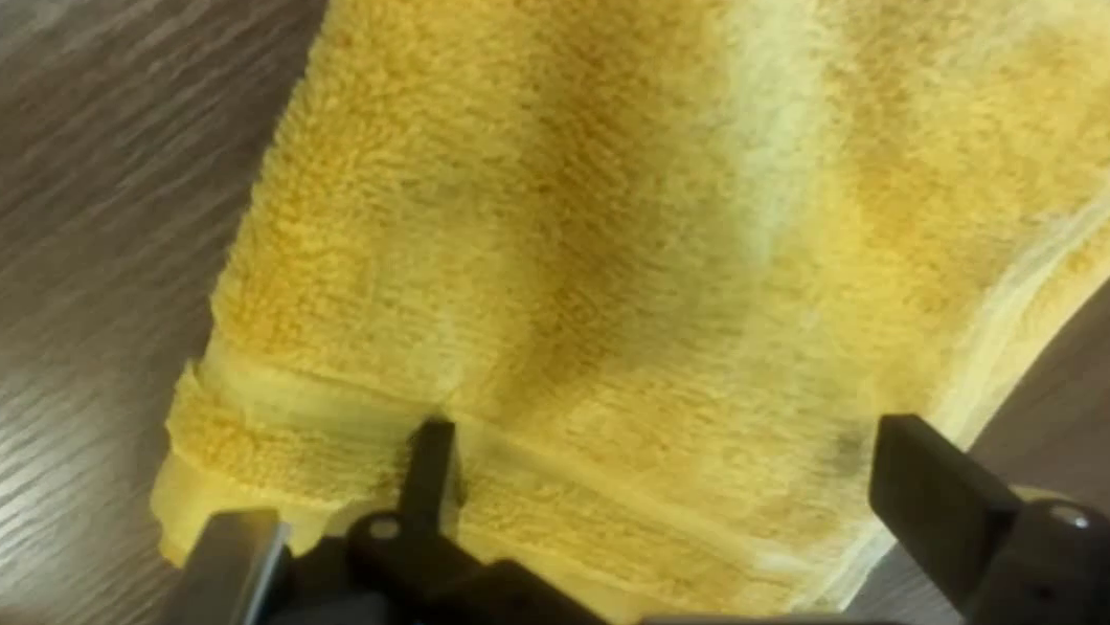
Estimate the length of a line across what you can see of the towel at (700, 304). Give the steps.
Physical span ≈ 17.7 cm
Edge pixels: (211, 304), (1081, 304)
Apparent span = 1081 - 211 = 870 px
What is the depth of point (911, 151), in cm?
14.6
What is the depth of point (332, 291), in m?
0.13
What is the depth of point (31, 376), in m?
0.14
